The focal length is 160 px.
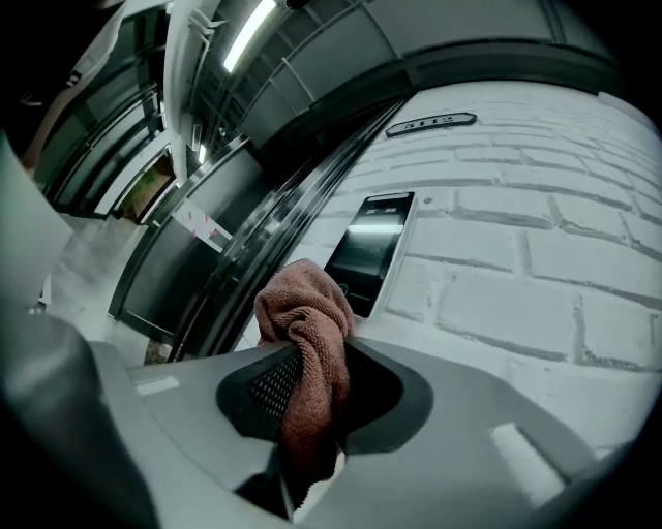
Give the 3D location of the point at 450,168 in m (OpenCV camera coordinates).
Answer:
(0.186, -0.146, 0.188)

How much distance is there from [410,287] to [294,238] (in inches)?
8.30

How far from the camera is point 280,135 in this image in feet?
4.754

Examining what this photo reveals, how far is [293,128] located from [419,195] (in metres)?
1.877

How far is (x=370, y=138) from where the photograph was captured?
1.373ft

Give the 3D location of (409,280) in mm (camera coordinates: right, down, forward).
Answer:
(73, 17, 138)

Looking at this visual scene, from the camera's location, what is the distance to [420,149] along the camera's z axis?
0.260 metres

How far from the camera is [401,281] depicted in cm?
14.1

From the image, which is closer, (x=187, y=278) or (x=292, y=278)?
(x=292, y=278)

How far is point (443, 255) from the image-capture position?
0.133 meters

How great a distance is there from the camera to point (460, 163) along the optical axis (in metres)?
0.182

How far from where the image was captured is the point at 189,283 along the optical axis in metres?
1.316

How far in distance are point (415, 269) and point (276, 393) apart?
0.149m

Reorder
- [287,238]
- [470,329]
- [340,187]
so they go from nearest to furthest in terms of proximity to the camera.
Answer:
[470,329] → [287,238] → [340,187]

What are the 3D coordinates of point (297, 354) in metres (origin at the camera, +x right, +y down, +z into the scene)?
(-0.023, 0.061, 0.093)

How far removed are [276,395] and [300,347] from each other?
0.108 feet

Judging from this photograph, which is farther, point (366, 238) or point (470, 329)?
point (366, 238)

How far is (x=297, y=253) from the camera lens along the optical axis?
0.260 meters

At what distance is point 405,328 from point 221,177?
2.131 metres

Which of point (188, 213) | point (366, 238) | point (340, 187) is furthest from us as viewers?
point (188, 213)

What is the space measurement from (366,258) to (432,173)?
195 mm

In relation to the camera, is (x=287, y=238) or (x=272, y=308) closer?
(x=272, y=308)

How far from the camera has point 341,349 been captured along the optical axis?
0.096 meters
